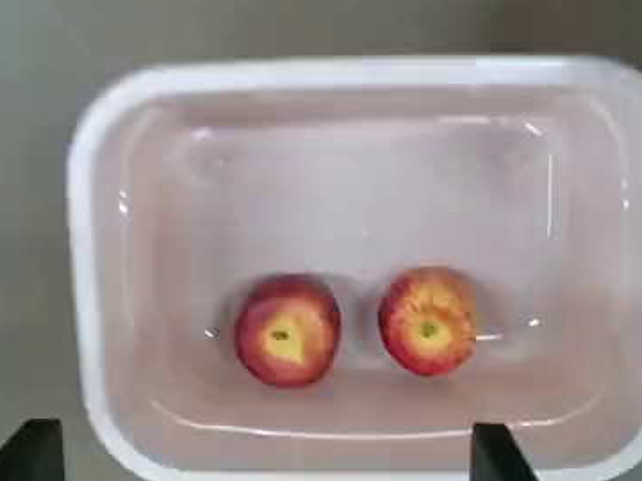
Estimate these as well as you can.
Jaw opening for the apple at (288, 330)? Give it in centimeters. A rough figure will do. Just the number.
7
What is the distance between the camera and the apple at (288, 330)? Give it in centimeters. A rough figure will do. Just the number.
45
